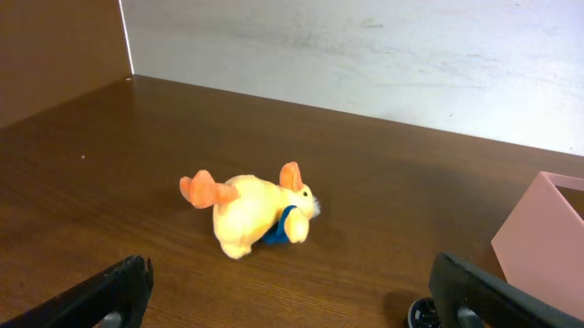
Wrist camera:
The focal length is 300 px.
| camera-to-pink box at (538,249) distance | 10.4 in |
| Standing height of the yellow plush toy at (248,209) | 3.4 in |
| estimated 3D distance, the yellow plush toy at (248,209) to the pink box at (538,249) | 10.4 in |
